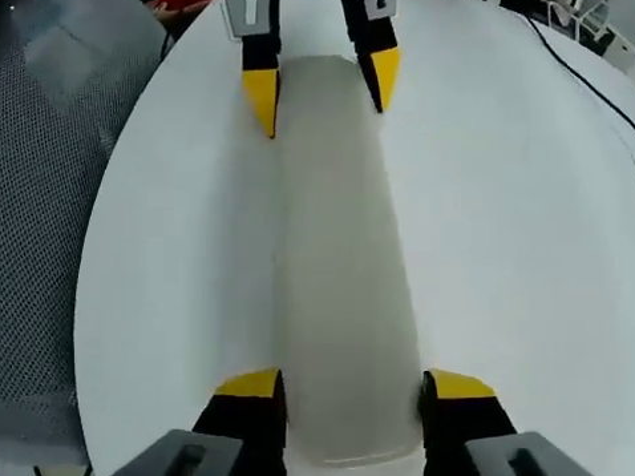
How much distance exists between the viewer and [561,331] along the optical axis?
12.0 centimetres

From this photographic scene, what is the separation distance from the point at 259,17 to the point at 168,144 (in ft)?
0.376

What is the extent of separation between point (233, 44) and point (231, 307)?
26.6 centimetres

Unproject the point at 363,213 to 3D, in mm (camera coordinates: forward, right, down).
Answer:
(120, 20, -11)

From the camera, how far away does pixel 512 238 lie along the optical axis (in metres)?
0.145

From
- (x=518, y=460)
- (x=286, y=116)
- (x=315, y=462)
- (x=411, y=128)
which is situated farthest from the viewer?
(x=411, y=128)

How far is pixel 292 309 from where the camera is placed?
4.29 inches

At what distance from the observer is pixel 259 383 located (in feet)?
0.306

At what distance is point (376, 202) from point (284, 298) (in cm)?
5.7

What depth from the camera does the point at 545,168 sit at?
16.7 centimetres

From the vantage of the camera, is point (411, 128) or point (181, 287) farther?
point (411, 128)

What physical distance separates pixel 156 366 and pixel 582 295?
276 mm

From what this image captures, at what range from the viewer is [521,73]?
22.1cm

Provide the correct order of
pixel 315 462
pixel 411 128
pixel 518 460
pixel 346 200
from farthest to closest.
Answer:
pixel 411 128 → pixel 346 200 → pixel 315 462 → pixel 518 460

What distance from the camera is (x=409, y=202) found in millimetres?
156

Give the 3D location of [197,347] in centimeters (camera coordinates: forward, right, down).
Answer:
(13.0, -6.4, 5.6)

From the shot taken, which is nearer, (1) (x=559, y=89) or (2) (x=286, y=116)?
(2) (x=286, y=116)

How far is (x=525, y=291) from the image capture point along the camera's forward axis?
132 millimetres

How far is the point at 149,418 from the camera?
11.4 centimetres

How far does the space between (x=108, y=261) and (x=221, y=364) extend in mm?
107

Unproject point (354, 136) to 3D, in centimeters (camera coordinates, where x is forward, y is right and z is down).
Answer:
(13.8, 1.8, -5.3)

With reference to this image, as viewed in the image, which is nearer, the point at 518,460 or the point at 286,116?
the point at 518,460

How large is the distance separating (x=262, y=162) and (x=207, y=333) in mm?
105
